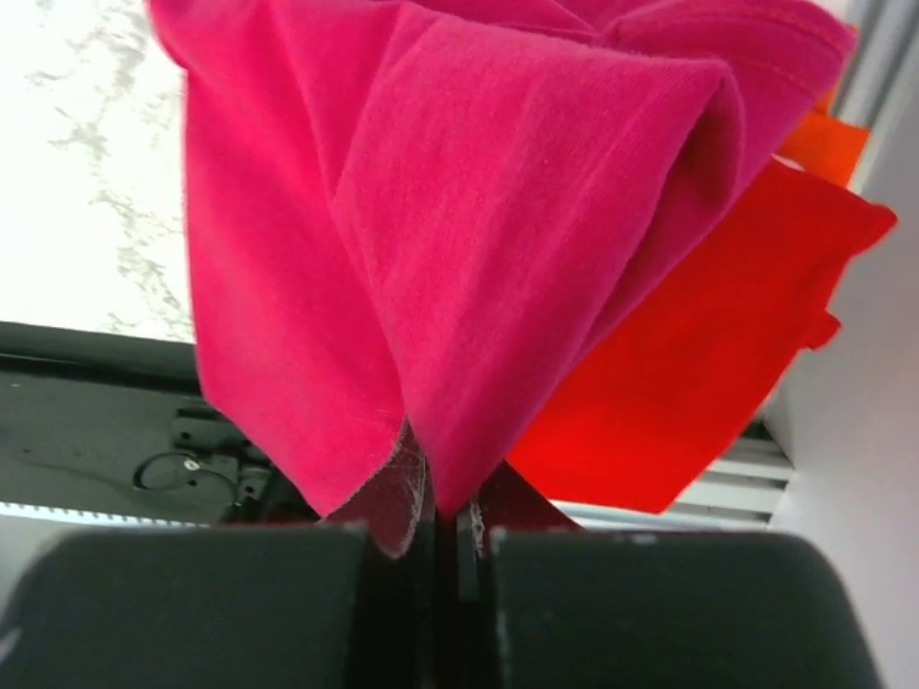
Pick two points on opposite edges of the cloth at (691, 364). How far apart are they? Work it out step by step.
Actual size ≈ 20.5 cm
Edge pixels: (565, 499), (852, 194)
Size in the image = √((852 − 565)² + (499 − 194)²) = 419 px
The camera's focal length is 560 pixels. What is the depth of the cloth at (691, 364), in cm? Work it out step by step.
Depth = focal length × actual size ÷ size in the image = 560 × 20.5 ÷ 419 = 27.4 cm
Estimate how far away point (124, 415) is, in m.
0.37
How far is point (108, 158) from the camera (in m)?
0.30
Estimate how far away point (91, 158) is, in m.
0.30
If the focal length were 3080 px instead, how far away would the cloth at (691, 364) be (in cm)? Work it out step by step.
Depth = focal length × actual size ÷ size in the image = 3080 × 20.5 ÷ 419 = 150.7 cm
